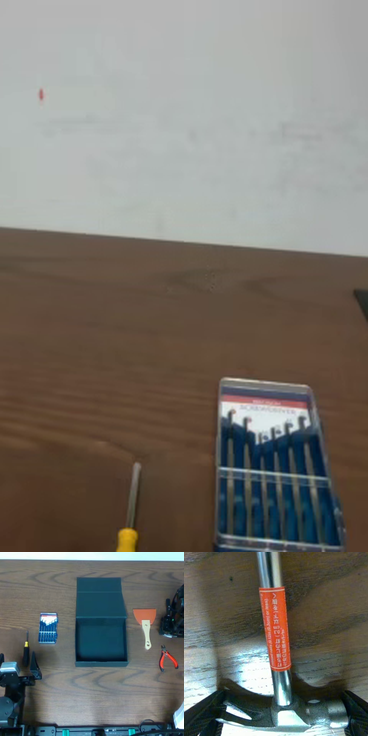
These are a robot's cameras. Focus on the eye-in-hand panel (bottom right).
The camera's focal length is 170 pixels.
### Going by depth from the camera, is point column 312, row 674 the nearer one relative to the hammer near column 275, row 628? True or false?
false

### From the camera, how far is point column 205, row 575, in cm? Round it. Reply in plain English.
Looking through the camera, point column 205, row 575 is about 7cm away.

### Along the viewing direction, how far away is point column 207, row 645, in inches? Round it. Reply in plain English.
The depth of point column 207, row 645 is 3in.

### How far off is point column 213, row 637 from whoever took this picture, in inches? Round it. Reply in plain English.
Point column 213, row 637 appears at a camera distance of 3in.

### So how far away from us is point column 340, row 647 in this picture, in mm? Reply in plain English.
In camera coordinates, point column 340, row 647 has a depth of 83mm.

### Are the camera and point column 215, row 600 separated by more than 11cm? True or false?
false

